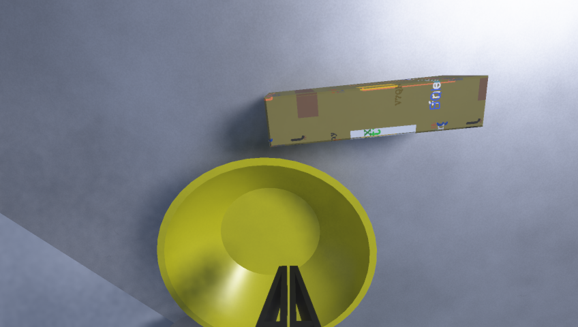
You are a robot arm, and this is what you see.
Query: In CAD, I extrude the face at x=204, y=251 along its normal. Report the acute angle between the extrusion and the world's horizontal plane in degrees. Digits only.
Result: 44
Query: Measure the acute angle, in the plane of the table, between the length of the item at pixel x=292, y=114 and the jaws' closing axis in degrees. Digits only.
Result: 5
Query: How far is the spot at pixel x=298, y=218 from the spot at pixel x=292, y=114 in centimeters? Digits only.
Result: 7
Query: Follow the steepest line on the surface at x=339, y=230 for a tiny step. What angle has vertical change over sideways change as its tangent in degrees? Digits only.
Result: 47
